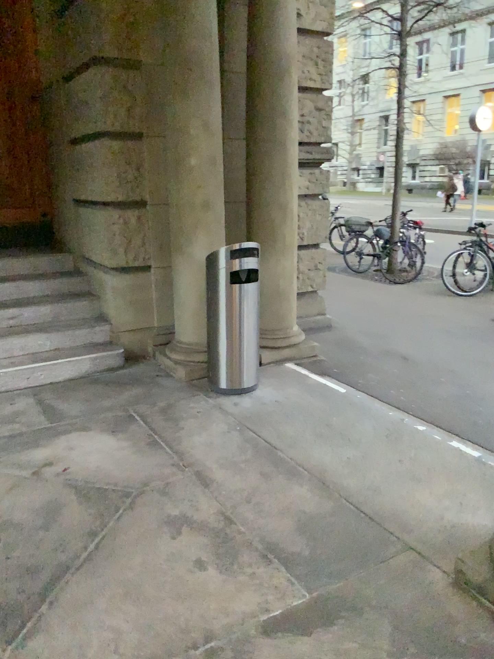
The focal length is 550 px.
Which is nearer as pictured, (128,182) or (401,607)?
(401,607)

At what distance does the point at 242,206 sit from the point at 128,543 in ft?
8.93

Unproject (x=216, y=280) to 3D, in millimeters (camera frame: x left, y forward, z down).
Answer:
(197, 3617, -276)

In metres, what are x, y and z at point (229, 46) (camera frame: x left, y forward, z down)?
(0.12, 3.92, -1.98)

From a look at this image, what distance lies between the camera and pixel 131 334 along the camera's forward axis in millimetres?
4559

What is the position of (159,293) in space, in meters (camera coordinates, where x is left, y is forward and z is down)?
(0.69, 4.34, -0.23)

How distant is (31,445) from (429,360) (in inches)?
135

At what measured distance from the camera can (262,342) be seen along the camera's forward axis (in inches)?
178

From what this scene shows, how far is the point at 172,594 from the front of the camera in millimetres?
1941

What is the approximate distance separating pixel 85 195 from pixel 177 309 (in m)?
1.17

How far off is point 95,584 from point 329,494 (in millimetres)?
1109

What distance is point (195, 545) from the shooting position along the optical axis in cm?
220

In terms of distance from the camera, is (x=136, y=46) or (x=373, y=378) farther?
(x=373, y=378)

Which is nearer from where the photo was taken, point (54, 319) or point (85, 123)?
point (85, 123)

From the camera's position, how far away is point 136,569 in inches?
81.6

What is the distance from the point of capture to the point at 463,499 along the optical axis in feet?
8.24

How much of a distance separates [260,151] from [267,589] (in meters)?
3.18

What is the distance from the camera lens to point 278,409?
352 centimetres

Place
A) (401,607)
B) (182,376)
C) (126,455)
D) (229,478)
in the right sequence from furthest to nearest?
1. (182,376)
2. (126,455)
3. (229,478)
4. (401,607)

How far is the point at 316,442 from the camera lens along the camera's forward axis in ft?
10.1

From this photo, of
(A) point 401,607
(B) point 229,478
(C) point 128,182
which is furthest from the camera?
(C) point 128,182

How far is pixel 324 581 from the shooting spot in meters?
2.00

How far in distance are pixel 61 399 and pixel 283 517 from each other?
195cm
